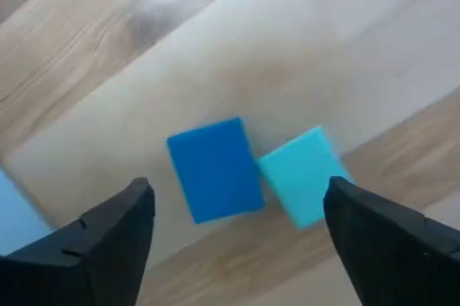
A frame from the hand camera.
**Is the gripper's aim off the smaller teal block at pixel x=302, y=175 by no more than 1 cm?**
No

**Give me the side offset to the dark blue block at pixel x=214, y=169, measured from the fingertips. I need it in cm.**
left 0.8

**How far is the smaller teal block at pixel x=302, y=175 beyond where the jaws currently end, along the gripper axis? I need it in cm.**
2.2

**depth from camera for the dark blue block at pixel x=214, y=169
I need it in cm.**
12.9

